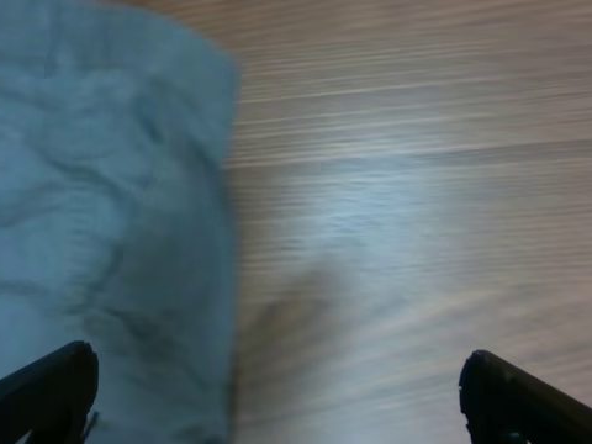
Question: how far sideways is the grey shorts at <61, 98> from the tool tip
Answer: left: 5.0 in

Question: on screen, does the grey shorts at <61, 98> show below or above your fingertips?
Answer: above

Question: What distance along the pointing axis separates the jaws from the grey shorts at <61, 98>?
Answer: 6.5 in

